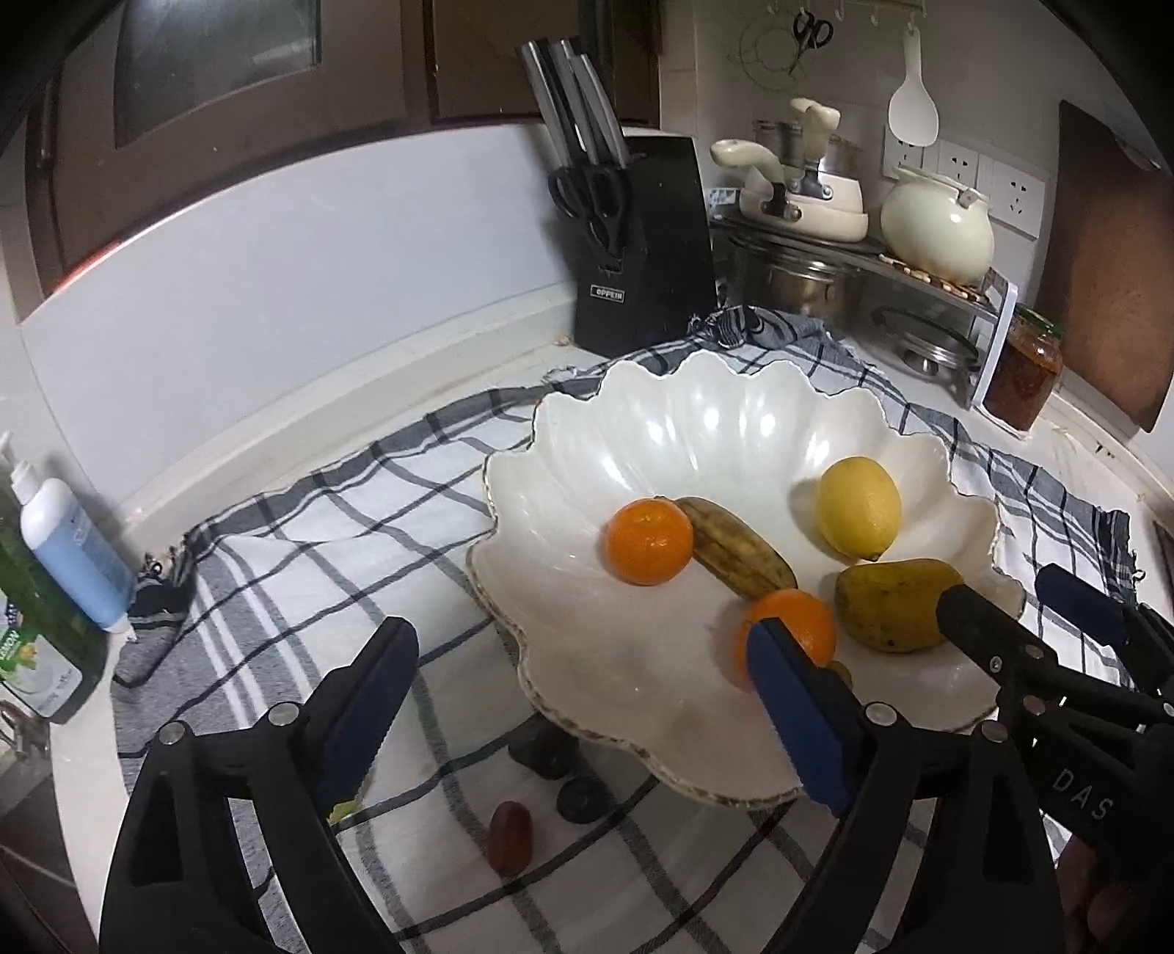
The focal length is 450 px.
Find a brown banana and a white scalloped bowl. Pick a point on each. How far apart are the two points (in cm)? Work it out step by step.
Brown banana: at (742, 547), depth ≈ 22.0 cm
White scalloped bowl: at (705, 434), depth ≈ 30.1 cm
Difference in the image plane ≈ 7.0 cm
Depth difference = 30.1 - 22.0 = 8.1 cm
Straight-line distance = √(difference in the image plane² + depth difference²) = √(7.0² + 8.1²) = 10.7 cm
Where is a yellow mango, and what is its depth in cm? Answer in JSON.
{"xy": [892, 606], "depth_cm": 17.9}
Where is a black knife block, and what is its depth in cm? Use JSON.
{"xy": [639, 243], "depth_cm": 35.9}
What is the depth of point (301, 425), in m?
0.33
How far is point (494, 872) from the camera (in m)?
0.14
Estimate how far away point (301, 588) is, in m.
0.25
